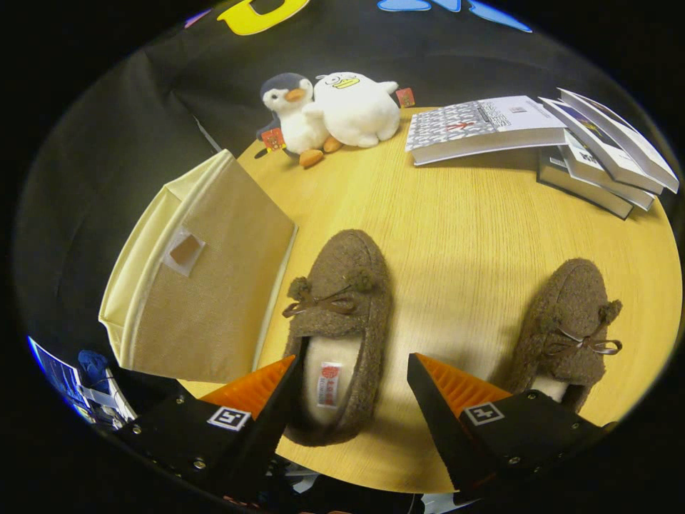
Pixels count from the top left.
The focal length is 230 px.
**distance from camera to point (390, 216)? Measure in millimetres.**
292 millimetres

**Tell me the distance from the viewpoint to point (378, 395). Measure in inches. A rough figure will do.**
7 inches

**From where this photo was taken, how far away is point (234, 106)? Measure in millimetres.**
630 millimetres

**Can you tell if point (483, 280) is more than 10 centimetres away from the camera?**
yes

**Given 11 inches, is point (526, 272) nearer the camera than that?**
yes

